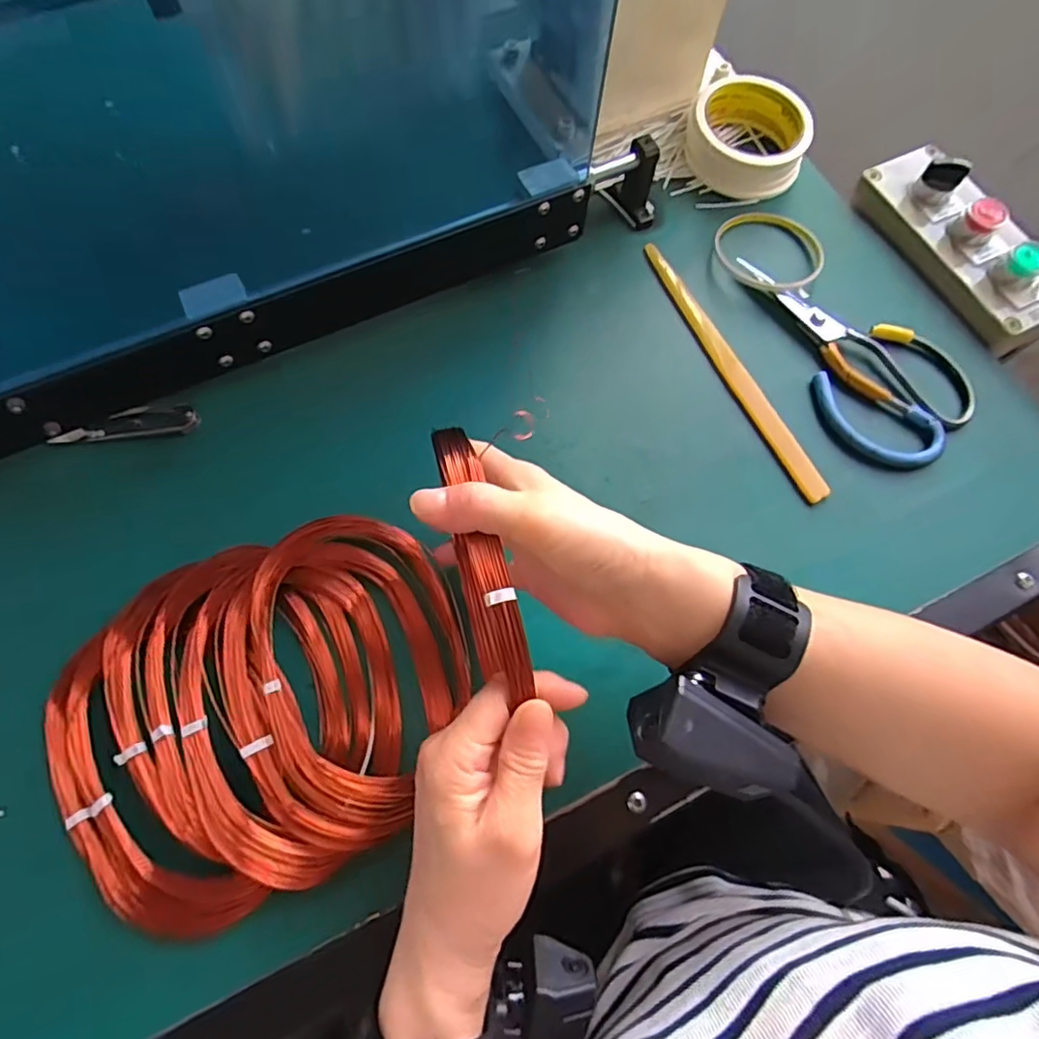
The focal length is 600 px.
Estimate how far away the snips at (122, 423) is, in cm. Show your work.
Edge pixels: (48, 438), (199, 424)
Real size across the line of sight ≈ 9.9 cm
Size in the image = √((199 − 48)² + (438 − 424)²) = 152 px
Depth = focal length × real size ÷ size in the image = 600 × 9.9 ÷ 152 = 39.1 cm
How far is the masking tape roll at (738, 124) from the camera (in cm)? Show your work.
Edge pixels: (685, 136), (814, 136)
Real size across the line of sight ≈ 10.4 cm
Size in the image = 814 − 685 = 129 px
Depth = focal length × real size ÷ size in the image = 600 × 10.4 ÷ 129 = 48.4 cm
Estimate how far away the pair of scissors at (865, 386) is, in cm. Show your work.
Edge pixels: (763, 293), (947, 432)
Real size across the line of sight ≈ 16.4 cm
Size in the image = √((947 − 763)² + (432 − 293)²) = 231 px
Depth = focal length × real size ÷ size in the image = 600 × 16.4 ÷ 231 = 42.6 cm
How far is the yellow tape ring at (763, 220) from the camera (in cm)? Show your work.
Edge pixels: (714, 252), (824, 252)
Real size across the line of sight ≈ 8.3 cm
Size in the image = 824 − 714 = 110 px
Depth = focal length × real size ÷ size in the image = 600 × 8.3 ÷ 110 = 45.3 cm
